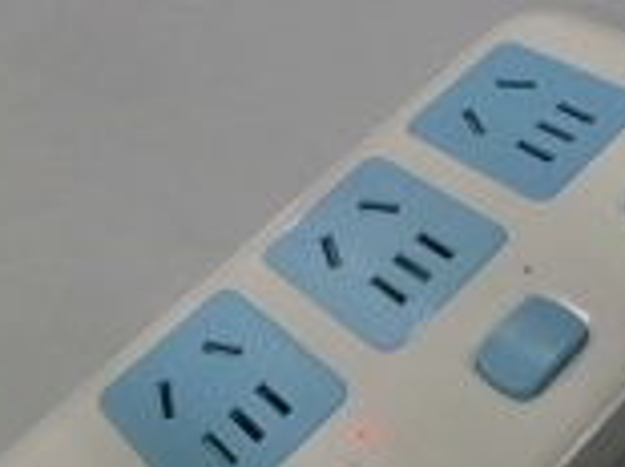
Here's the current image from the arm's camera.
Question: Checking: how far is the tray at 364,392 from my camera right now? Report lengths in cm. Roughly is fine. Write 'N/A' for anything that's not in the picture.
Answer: N/A

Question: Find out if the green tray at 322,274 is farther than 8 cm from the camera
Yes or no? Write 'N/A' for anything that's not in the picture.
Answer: N/A

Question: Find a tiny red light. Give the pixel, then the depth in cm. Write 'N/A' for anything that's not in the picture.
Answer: 364,436, 15 cm

